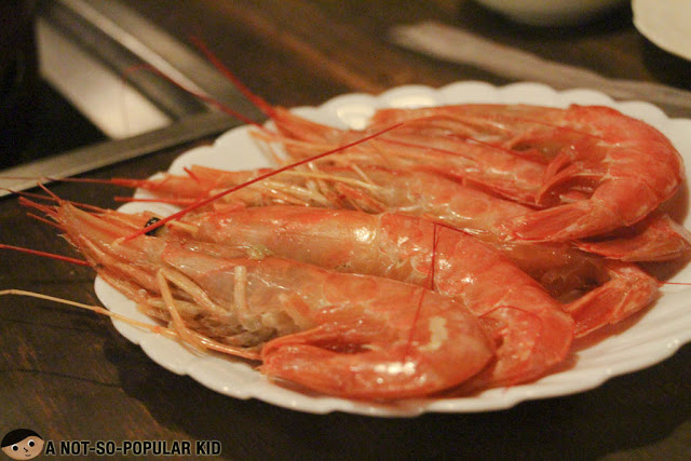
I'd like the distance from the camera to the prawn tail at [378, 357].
260mm

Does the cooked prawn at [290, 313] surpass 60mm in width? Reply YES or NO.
NO

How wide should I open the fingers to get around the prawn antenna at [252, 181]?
1mm

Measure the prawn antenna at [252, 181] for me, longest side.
96mm

